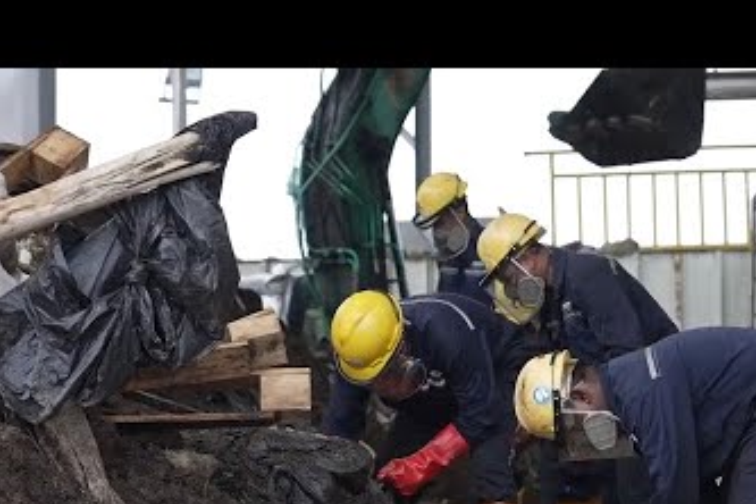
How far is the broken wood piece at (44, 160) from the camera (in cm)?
687.5
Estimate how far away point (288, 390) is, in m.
7.230
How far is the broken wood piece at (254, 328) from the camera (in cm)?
734.0
